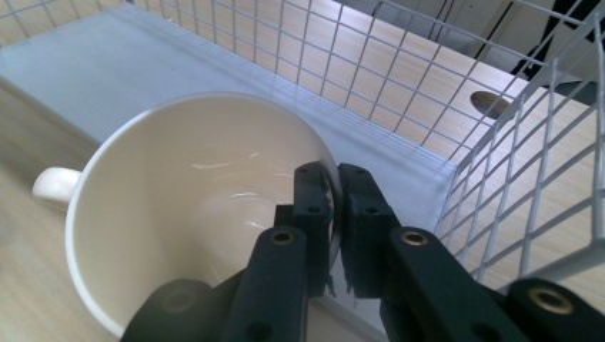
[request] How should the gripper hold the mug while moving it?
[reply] Grip the rim firmly but gently.
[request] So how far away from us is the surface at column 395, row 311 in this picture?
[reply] 73mm
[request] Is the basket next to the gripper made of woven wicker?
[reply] No, its sides are wire mesh.
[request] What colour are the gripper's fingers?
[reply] Black.
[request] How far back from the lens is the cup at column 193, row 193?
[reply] 163mm
